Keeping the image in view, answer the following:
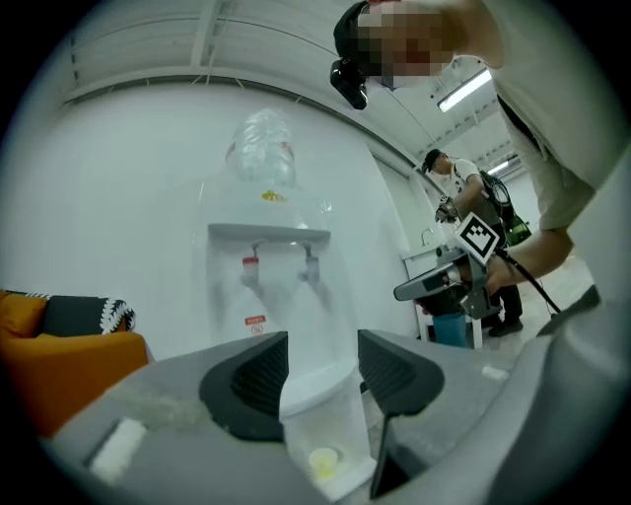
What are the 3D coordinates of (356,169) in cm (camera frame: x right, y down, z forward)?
(34.6, -76.1, 119.8)

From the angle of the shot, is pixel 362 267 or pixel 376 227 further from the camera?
pixel 376 227

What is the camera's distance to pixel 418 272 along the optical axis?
1.068 meters

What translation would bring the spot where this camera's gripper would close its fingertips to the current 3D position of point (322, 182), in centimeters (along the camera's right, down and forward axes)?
(2.8, -52.9, 82.2)

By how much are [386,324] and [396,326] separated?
0.386 feet

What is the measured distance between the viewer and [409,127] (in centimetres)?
184.6

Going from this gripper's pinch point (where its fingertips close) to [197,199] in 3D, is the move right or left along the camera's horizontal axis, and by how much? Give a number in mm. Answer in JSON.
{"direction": "left", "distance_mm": 540}

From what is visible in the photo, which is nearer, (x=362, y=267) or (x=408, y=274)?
(x=362, y=267)

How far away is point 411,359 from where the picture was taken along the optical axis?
0.058 m

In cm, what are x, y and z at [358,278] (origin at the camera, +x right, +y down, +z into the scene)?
(23.7, 14.0, 84.0)

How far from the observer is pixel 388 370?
7.0 centimetres

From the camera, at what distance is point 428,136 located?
1.975 m

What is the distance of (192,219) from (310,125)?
1262 millimetres

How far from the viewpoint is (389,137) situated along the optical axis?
79.14 inches

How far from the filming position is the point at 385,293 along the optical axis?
3.021 ft

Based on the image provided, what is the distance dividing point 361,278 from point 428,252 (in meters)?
0.643

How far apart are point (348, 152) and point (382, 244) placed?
935mm

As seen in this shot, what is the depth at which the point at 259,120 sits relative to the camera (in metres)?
0.379

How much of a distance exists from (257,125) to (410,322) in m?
1.447

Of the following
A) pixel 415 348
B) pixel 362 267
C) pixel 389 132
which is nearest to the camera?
pixel 415 348

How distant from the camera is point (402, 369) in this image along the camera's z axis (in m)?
0.060

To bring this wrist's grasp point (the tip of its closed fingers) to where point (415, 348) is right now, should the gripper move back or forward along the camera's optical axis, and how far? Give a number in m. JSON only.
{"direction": "back", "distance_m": 0.046}

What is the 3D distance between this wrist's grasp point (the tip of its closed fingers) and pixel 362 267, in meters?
0.813

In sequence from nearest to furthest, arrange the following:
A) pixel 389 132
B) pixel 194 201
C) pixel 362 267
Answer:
pixel 194 201, pixel 362 267, pixel 389 132

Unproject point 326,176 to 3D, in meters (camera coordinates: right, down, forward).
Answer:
(0.065, -0.550, 0.970)

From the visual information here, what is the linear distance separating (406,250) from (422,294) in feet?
3.937

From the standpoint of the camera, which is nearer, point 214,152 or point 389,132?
point 214,152
